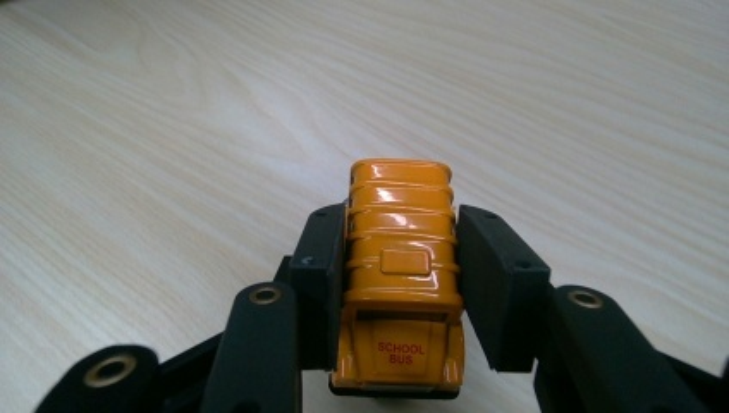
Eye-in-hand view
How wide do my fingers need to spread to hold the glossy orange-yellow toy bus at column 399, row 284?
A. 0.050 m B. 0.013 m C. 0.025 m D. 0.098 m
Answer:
C. 0.025 m
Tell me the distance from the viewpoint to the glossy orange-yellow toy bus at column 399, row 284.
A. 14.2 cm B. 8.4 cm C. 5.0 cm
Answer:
B. 8.4 cm
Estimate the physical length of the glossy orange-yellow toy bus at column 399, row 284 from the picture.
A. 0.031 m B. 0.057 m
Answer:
B. 0.057 m
